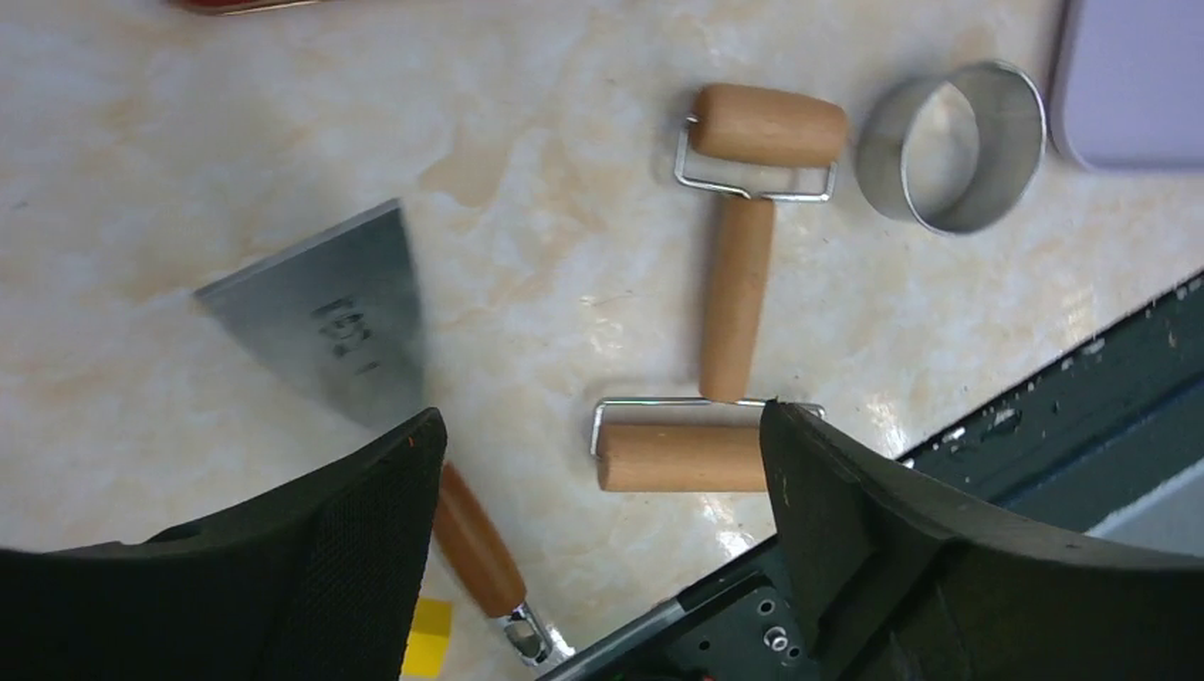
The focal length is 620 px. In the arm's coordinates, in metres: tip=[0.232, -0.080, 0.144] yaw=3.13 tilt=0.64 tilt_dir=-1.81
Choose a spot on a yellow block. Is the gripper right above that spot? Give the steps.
Yellow block: pixel (432, 613)
Spot straight below the gripper: (561, 311)
Offset right in the picture ~ -0.067 m
Offset up in the picture ~ -0.150 m
Picture right, in the arm's axes = (cos(yaw), sin(yaw)) = (cos(3.13), sin(3.13)) = (-1.000, 0.012)
Picture up, in the arm's axes = (-sin(yaw), cos(yaw)) = (-0.012, -1.000)
Move = offset right * picture right + offset up * picture up = -0.067 * (-1.000, 0.012) + (-0.150) * (-0.012, -1.000) = (0.069, 0.149) m
New position = tip + move = (0.232, -0.080) + (0.069, 0.149) = (0.301, 0.069) m
Length of the move = sqrt(0.069**2 + 0.149**2) = 0.164 m
Lined up (within 0.02 m)? 0.164 >= 0.02, so no
